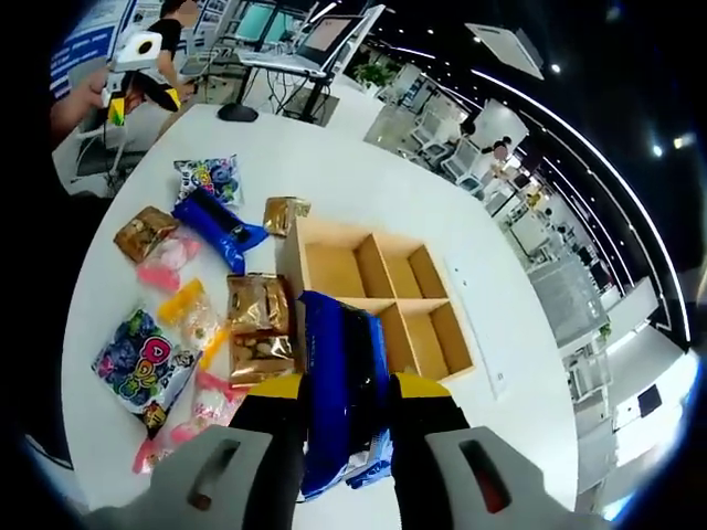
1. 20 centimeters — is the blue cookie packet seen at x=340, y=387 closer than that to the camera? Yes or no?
yes
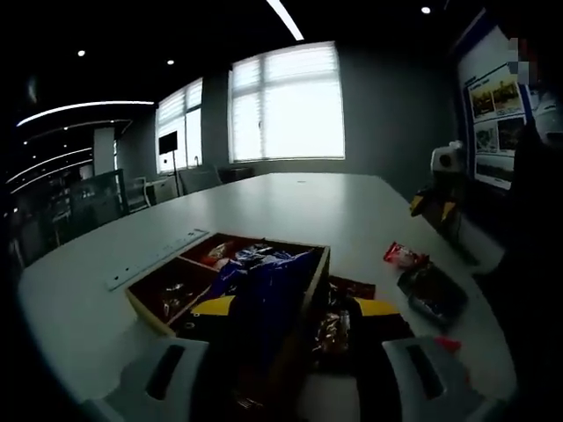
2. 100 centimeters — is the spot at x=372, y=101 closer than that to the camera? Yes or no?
no
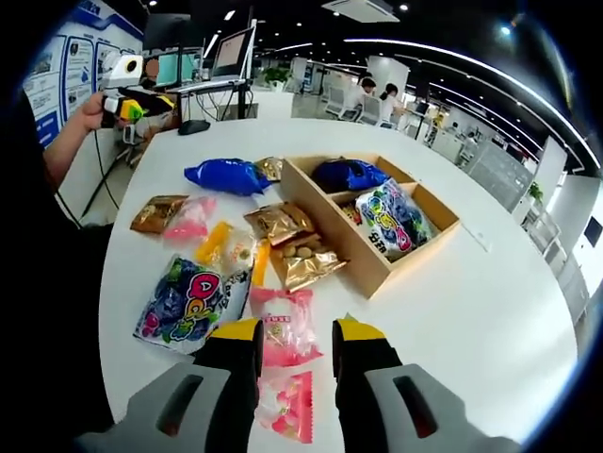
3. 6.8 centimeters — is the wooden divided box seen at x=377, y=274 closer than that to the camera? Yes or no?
no
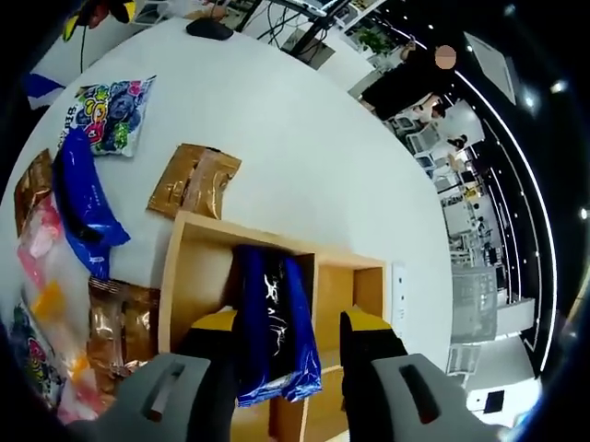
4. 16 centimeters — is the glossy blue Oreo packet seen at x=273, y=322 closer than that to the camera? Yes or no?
yes
